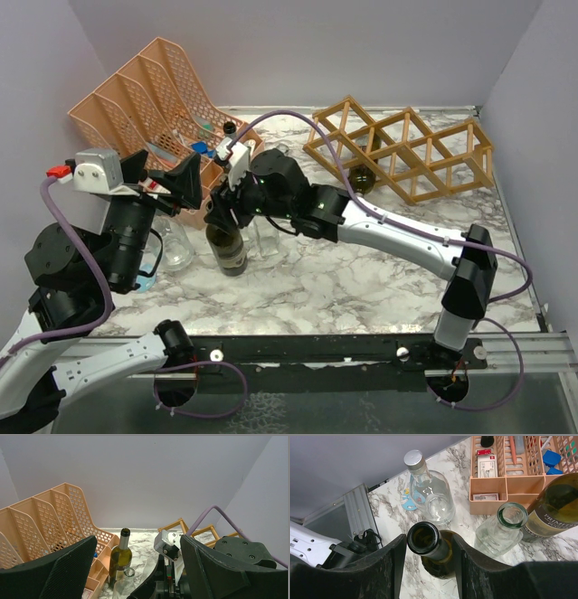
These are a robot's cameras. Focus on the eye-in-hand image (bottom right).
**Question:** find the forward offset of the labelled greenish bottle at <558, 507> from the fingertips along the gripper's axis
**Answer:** roughly 2.5 in

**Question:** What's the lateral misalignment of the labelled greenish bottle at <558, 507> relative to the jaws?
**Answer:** 7.1 in right

